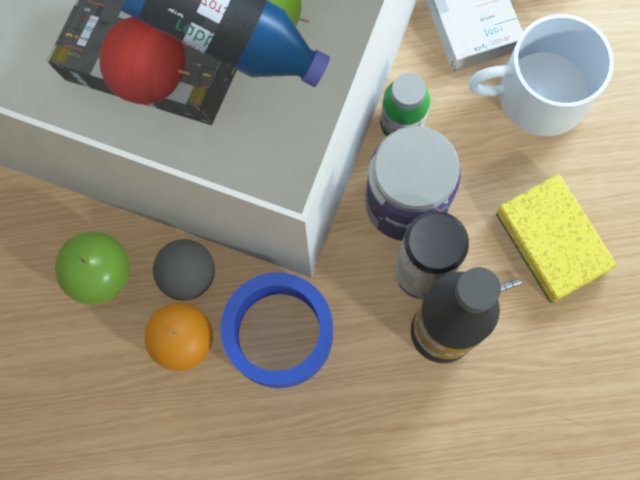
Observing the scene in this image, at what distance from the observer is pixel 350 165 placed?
894 millimetres

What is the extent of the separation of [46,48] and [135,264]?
0.790ft

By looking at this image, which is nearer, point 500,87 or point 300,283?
point 300,283

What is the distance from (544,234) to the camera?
0.89 m

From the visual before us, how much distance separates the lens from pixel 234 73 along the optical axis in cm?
91.4

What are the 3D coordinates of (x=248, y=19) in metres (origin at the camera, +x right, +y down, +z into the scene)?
(-0.059, -0.181, 0.791)

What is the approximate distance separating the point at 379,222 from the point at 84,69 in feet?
1.02

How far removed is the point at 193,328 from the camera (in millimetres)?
848

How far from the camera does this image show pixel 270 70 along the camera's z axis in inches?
32.09

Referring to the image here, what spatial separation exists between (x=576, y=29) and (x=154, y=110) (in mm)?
410

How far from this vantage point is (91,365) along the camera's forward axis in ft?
2.93

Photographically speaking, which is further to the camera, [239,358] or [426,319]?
[239,358]

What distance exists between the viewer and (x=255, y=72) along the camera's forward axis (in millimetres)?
813

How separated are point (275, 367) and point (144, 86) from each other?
0.28 meters

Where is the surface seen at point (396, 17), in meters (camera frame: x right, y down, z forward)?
(0.066, -0.191, 0.827)

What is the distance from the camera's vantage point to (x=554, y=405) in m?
0.88

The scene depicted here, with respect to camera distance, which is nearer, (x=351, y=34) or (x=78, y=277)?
(x=78, y=277)
